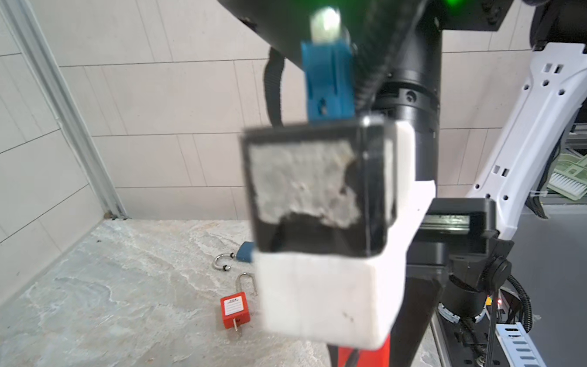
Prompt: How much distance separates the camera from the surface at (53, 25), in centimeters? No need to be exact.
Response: 66 cm.

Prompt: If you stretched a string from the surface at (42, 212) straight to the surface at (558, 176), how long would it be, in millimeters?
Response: 1180 mm.

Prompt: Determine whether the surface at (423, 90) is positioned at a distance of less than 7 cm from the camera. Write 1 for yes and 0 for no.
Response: 0

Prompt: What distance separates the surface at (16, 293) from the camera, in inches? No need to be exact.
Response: 23 in.

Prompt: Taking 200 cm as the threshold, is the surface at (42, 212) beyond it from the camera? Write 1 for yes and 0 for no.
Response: 0

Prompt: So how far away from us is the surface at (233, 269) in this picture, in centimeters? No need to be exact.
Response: 56 cm.

